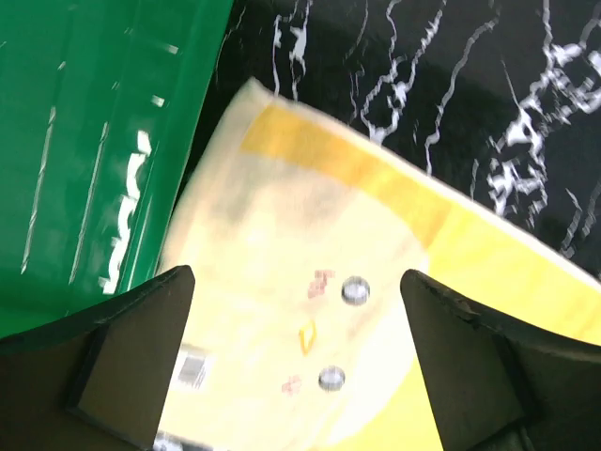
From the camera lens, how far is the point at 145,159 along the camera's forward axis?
201mm

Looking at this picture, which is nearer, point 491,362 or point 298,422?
point 491,362

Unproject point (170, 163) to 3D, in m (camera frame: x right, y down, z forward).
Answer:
(-0.072, -0.036, 0.201)

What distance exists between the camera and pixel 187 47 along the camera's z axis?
0.610ft

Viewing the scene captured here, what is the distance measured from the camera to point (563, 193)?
0.259m

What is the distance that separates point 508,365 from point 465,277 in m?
0.204

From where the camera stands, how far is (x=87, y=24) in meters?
0.176

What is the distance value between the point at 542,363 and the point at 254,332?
0.677 feet

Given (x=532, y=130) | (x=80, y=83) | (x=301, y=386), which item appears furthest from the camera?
(x=301, y=386)

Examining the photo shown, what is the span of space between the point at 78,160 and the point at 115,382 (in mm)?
151

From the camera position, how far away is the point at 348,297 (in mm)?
254

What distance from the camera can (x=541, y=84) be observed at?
0.230 metres

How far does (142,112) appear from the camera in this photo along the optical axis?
193mm

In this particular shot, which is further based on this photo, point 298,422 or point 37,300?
point 298,422

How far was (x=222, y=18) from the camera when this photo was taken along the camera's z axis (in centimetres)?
17.4

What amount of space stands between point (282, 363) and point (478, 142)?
201mm

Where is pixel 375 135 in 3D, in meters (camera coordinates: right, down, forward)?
(0.044, -0.057, 0.222)
